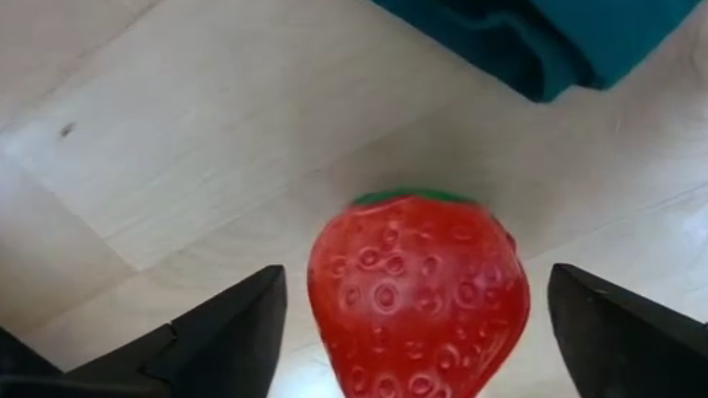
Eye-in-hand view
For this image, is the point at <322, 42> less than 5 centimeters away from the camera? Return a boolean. false
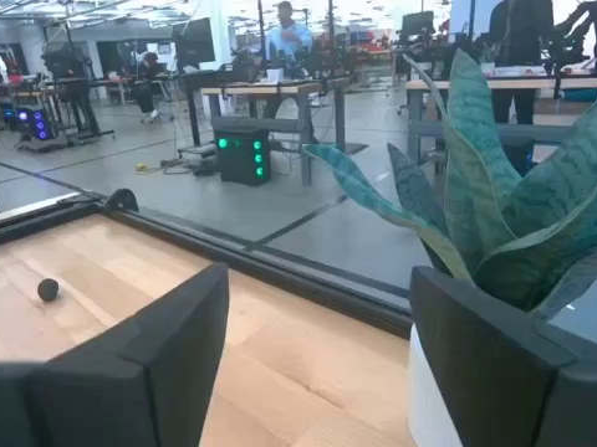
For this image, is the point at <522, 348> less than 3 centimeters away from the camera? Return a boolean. false
